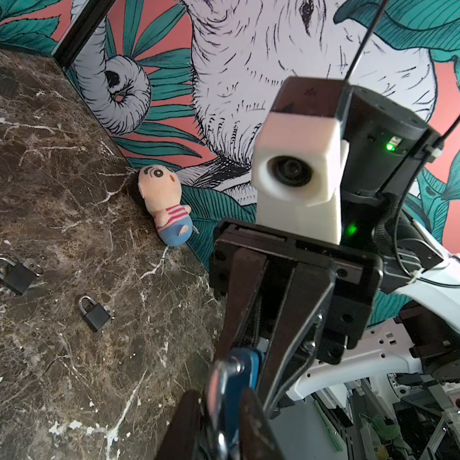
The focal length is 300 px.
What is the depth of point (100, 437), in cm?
36.8
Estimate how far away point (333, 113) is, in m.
0.12
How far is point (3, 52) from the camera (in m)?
0.56
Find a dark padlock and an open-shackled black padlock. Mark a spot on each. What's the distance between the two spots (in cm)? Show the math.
Dark padlock: pixel (96, 315), depth ≈ 43.7 cm
Open-shackled black padlock: pixel (20, 273), depth ≈ 38.0 cm
Difference across the image ≈ 10.0 cm
Depth difference = 43.7 - 38.0 = 5.7 cm
Distance = √(difference across the image² + depth difference²) = √(10.0² + 5.7²) = 11.5 cm
